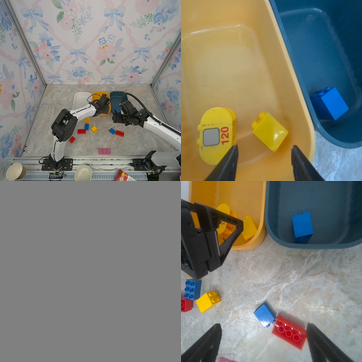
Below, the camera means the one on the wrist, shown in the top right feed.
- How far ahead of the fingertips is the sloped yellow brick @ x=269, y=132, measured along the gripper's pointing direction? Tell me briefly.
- 3.7 centimeters in the pointing direction.
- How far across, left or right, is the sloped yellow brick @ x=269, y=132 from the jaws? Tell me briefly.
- About 0.8 centimeters right.
